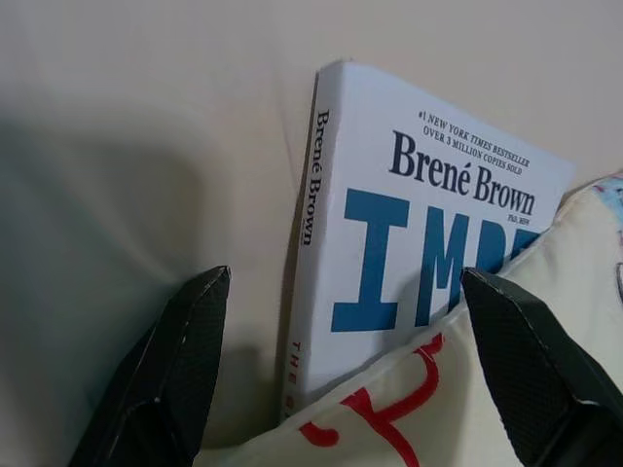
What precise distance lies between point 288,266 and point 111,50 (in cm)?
7.2

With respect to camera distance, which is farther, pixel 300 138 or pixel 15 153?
pixel 300 138

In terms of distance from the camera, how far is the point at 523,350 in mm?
78

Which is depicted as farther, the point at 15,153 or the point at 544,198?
the point at 544,198

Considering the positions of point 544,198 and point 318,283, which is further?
point 544,198

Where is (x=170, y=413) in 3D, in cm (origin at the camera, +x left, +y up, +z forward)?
(2.4, -3.2, 6.7)

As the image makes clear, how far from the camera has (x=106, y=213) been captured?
0.294 feet

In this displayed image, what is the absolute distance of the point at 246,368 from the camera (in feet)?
0.375

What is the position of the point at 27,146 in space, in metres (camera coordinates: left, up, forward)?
(0.059, 0.017, 0.081)

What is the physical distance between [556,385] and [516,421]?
18 mm

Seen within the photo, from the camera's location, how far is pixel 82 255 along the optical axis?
88 mm

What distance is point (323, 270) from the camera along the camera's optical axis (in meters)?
0.106

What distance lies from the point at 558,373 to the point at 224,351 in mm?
80

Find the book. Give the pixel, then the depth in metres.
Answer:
(419, 234), 0.129 metres

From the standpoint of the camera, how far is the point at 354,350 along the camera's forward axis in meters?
0.113

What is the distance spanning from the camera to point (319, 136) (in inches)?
4.30

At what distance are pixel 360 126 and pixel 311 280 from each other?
4.5cm

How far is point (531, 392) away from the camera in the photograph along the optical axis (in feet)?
0.250
